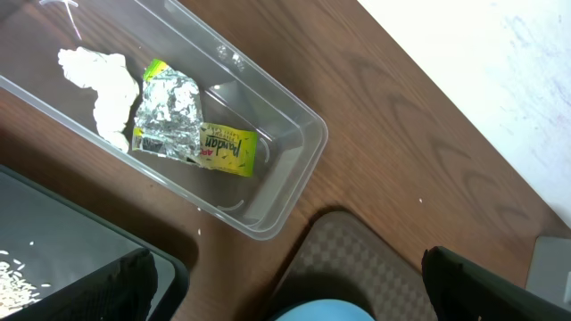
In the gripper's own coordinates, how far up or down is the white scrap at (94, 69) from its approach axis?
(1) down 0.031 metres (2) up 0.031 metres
(2) up 0.031 metres
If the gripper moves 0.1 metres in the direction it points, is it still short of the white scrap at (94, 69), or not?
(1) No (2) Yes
(2) Yes
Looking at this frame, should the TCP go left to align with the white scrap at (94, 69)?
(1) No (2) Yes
(2) Yes
